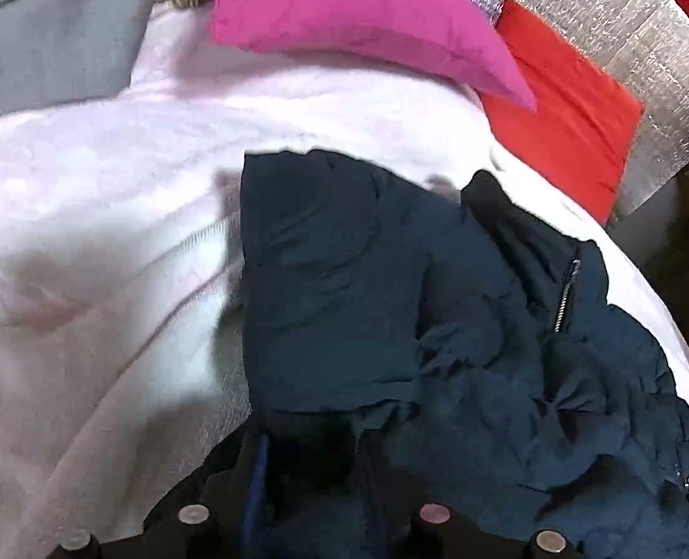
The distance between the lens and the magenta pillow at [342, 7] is 10 in.
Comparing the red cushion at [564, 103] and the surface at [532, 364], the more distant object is the red cushion at [564, 103].
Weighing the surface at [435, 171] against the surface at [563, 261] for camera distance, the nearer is the surface at [563, 261].
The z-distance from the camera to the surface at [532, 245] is 11 in.
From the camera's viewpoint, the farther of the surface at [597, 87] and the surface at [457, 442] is the surface at [597, 87].
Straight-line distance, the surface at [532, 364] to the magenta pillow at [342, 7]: 11 in.
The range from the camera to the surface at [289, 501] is 5 in.
